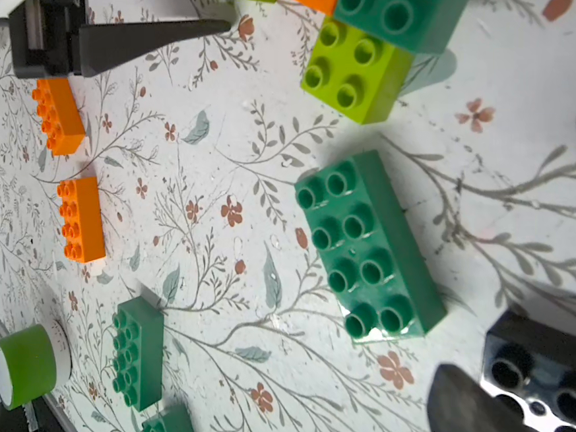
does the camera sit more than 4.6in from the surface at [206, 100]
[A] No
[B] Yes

[B] Yes

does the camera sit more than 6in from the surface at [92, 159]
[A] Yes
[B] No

[A] Yes

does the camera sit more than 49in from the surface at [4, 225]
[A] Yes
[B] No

[B] No

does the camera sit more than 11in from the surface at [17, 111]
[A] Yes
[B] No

[A] Yes

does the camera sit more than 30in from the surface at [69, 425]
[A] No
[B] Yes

[A] No

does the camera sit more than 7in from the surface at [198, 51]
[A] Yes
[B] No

[A] Yes

